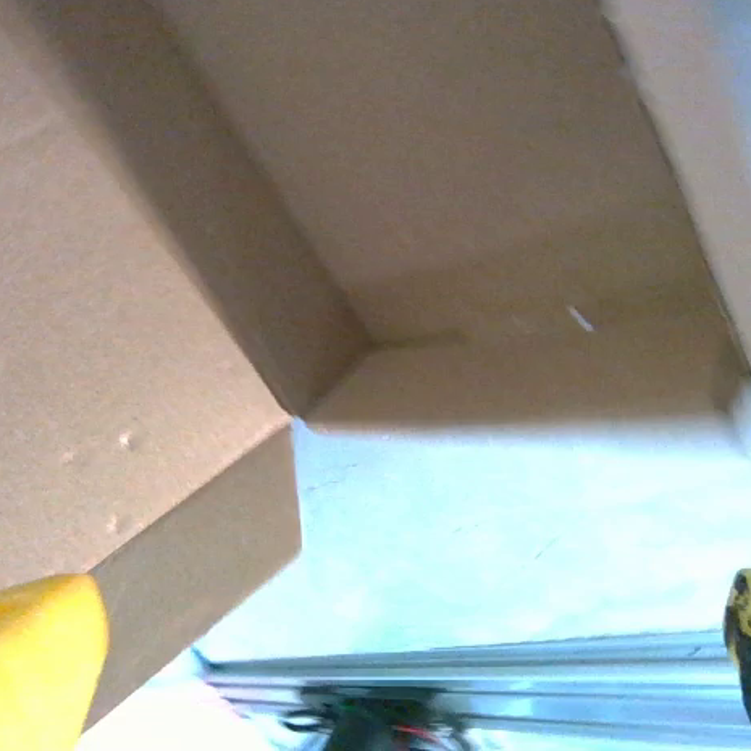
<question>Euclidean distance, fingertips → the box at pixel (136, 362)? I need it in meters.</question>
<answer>around 0.136 metres</answer>
